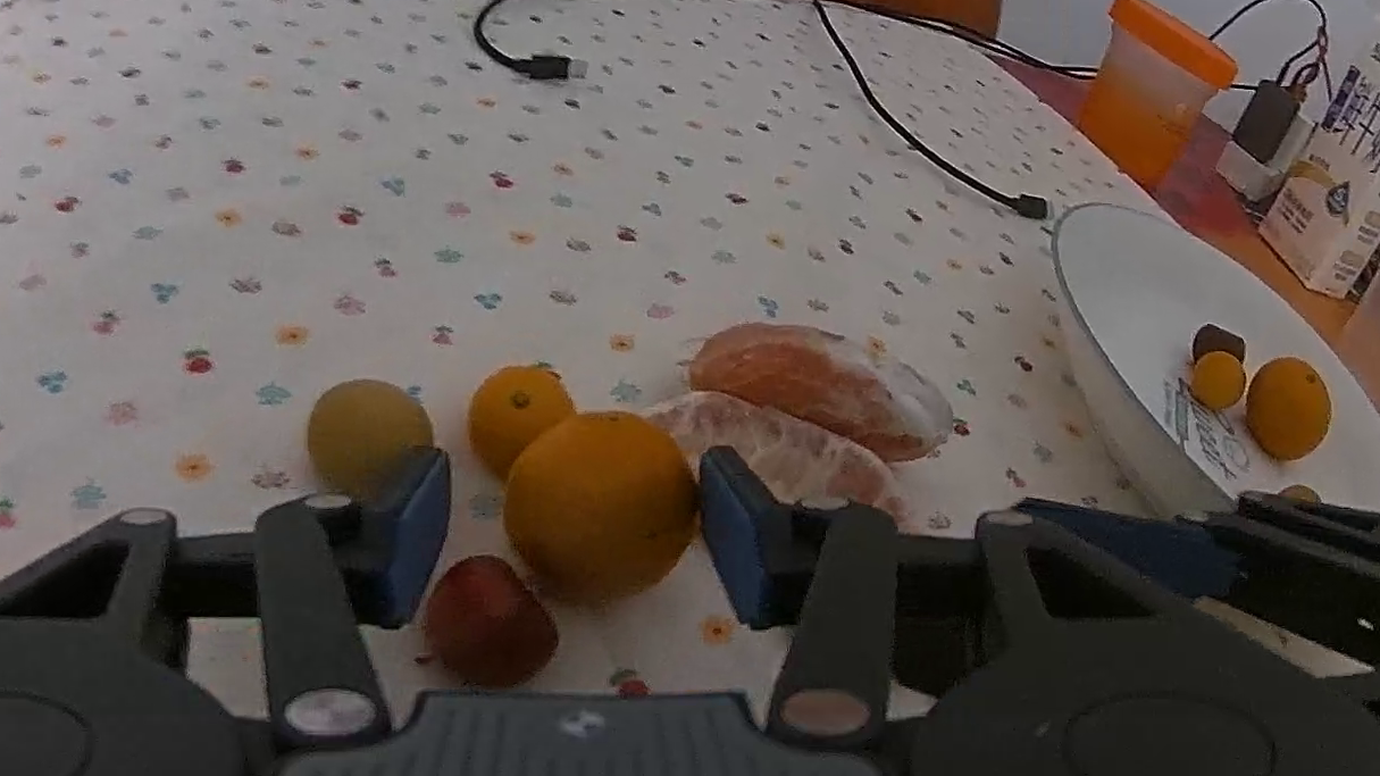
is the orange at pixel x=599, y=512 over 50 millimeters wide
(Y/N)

N.

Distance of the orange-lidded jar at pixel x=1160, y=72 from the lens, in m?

0.437 meters.

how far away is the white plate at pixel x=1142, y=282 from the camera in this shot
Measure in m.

Estimated at 0.306 meters.

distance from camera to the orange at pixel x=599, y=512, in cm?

Estimated at 13.6 centimeters.

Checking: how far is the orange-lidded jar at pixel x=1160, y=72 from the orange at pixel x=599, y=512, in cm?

approx 50.2 centimeters

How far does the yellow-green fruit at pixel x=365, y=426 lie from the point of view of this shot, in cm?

Estimated at 16.1 centimeters.

